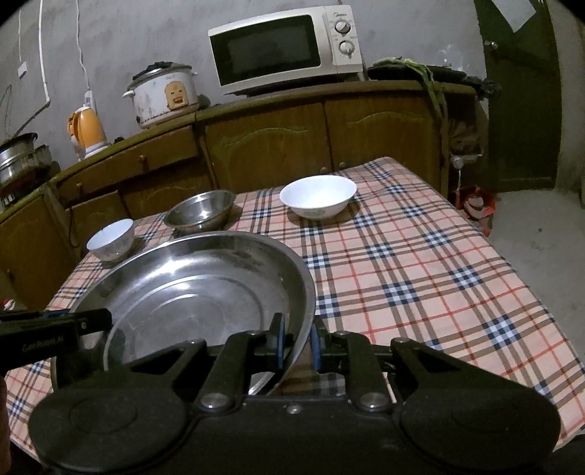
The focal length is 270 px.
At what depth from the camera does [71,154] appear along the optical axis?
1.179 metres

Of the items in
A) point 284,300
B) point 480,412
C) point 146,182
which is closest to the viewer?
point 480,412

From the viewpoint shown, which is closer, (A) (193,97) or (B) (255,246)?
(B) (255,246)

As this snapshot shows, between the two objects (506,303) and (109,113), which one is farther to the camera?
(109,113)

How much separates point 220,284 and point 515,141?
1856 millimetres

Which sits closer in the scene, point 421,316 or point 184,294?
point 184,294

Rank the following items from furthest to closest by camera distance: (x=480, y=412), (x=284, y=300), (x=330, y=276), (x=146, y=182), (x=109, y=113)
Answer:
1. (x=109, y=113)
2. (x=146, y=182)
3. (x=330, y=276)
4. (x=284, y=300)
5. (x=480, y=412)

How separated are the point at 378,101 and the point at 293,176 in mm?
352

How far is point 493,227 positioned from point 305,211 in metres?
1.164

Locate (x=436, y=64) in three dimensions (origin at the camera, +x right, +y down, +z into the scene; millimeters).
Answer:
(668, -896, 910)

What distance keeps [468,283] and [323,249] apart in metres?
0.230

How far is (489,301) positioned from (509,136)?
157.6 cm

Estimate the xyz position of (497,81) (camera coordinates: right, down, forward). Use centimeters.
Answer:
(112.4, -96.0, 94.3)

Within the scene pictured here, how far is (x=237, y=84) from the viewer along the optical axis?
724 millimetres

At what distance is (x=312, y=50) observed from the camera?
2.156 feet

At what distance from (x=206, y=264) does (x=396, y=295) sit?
0.229 metres

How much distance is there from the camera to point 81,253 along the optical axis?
1001 mm

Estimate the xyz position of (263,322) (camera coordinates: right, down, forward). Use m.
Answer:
(-0.020, 0.044, 0.175)

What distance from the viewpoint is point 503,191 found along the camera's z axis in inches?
53.20

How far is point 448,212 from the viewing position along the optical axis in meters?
0.447

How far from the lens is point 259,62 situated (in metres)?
0.686

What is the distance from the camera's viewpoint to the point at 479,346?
230 millimetres

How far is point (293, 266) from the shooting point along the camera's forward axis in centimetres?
18.2
